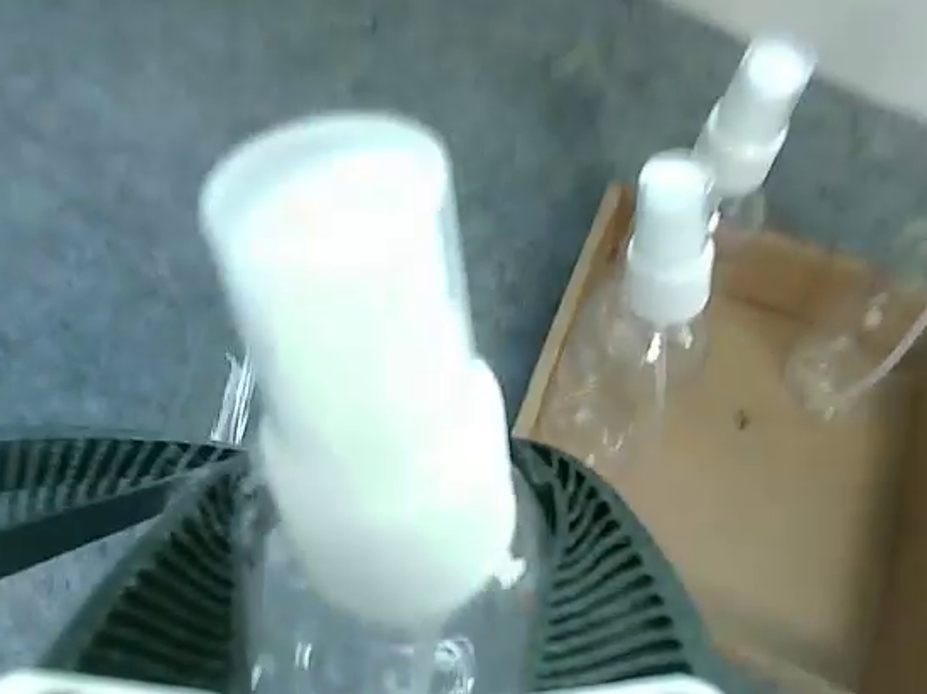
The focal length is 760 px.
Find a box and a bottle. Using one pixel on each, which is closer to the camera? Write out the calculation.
Box: pixel (806, 529), depth ≈ 28.8 cm
Bottle: pixel (637, 343), depth ≈ 22.5 cm
Compare the depths: 22.5 < 28.8
Closer: bottle
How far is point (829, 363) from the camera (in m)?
0.32
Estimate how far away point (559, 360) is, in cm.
28.5
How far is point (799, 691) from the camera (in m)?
0.26
